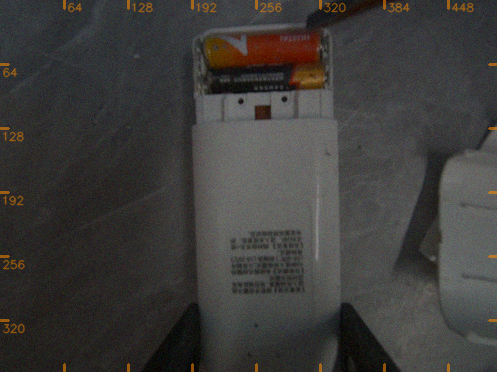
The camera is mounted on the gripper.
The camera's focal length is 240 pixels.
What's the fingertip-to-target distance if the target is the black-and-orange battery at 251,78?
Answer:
0.086 metres
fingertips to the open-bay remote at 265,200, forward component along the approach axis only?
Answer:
0.011 metres
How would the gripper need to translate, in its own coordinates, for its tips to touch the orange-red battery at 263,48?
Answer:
0.002 metres left / 0.088 metres up / 0.037 metres forward
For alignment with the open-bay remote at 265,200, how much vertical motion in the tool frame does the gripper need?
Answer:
0.044 metres up
